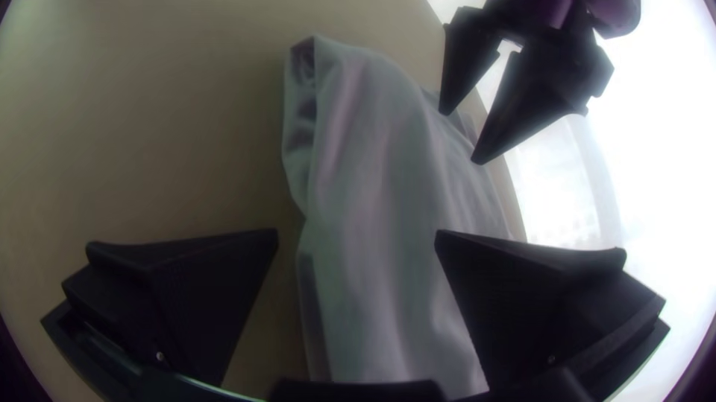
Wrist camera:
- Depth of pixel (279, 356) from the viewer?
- Roughly 10.1 centimetres.
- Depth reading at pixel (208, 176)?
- Roughly 11.6 centimetres.
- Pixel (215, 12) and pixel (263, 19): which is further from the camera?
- Pixel (263, 19).
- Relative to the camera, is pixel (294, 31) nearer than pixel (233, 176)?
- Nope.
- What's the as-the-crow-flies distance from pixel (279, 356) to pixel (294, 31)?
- Roughly 23.0 centimetres.
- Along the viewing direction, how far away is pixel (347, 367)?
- Roughly 9.7 centimetres.
